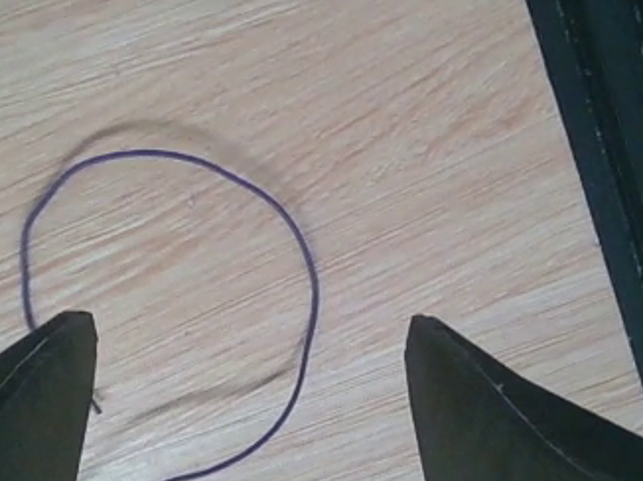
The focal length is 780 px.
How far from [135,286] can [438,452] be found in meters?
0.14

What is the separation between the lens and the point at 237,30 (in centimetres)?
22.6

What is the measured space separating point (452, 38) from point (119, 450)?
0.17 metres

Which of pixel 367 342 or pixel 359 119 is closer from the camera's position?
pixel 359 119

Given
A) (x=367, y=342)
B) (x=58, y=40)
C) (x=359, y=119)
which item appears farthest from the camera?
(x=367, y=342)

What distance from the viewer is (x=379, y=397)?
10.47 inches

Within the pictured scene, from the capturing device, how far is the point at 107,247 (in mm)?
237

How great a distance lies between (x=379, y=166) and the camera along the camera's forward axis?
0.802ft

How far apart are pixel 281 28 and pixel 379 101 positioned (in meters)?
0.04

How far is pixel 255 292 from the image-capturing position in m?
0.25

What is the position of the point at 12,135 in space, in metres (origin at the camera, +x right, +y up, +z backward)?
(-0.091, 0.031, -0.224)

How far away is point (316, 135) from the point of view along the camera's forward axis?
0.782 ft

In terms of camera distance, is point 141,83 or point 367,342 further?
point 367,342

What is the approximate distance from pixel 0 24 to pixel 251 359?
0.13 metres

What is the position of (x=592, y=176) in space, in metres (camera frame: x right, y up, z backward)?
(0.088, 0.021, -0.257)

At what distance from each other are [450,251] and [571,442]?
0.17 m

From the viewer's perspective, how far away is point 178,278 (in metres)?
0.24

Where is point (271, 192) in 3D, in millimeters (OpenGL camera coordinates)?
(-16, 15, -241)

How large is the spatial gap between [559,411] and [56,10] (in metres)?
0.18

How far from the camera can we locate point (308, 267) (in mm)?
249

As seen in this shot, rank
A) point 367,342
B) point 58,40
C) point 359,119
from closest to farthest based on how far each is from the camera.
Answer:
point 58,40, point 359,119, point 367,342

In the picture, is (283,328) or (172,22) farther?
(283,328)

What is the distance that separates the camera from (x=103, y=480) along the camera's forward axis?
258mm
